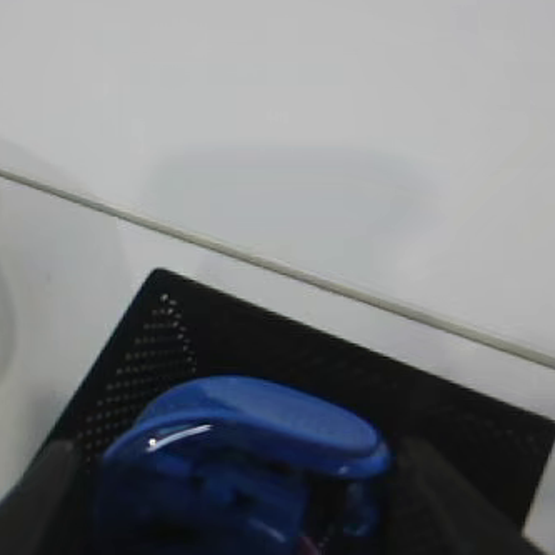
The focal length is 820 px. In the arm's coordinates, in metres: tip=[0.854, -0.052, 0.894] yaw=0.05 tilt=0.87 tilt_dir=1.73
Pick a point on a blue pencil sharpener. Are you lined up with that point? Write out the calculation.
Blue pencil sharpener: at (239, 505)
Where the gripper would land if lowered straight down: (232, 463)
Error right in the picture ≈ 0.002 m
Error up in the picture ≈ -0.008 m
Picture right, in the arm's axes = (cos(yaw), sin(yaw)) = (cos(0.05), sin(0.05)) = (0.999, 0.050)
Picture up, in the arm's axes = (-sin(yaw), cos(yaw)) = (-0.050, 0.999)
Move = error right × picture right + error up × picture up = 0.002 × (0.999, 0.050) + (-0.008) × (-0.050, 0.999) = (0.002, -0.008) m
Target = tip + move = (0.854, -0.052) + (0.002, -0.008) = (0.856, -0.060) m
Length of the move = √(0.002² + (-0.008)²) = 0.008 m
Lined up (within 0.02 m)? 0.008 < 0.02, so yes
